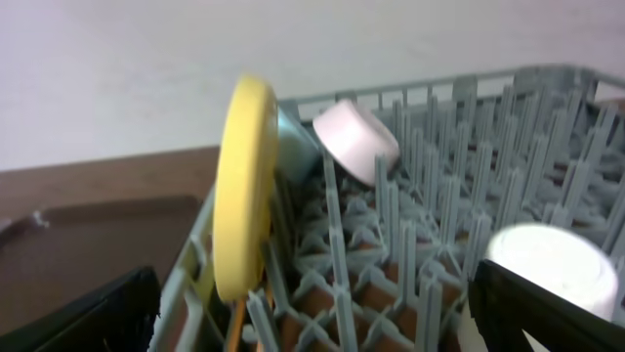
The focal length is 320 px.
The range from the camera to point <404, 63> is 55.3 centimetres.
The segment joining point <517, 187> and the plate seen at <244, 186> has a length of 23.7 centimetres.
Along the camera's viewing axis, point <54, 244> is 42.5 centimetres out.
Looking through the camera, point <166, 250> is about 38.1 centimetres away.
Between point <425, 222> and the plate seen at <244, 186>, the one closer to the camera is the plate seen at <244, 186>.
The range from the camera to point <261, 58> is 55.3 centimetres.
